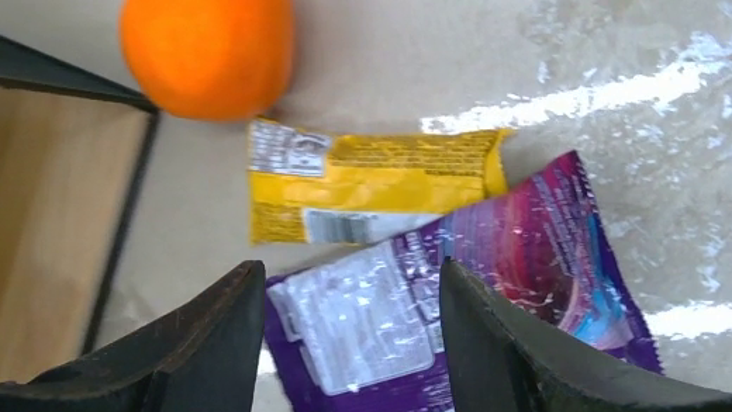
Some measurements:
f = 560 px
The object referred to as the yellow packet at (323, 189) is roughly 11 cm long.
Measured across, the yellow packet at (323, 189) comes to 5 cm.
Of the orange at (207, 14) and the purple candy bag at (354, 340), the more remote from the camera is the purple candy bag.
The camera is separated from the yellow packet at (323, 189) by 24 cm.
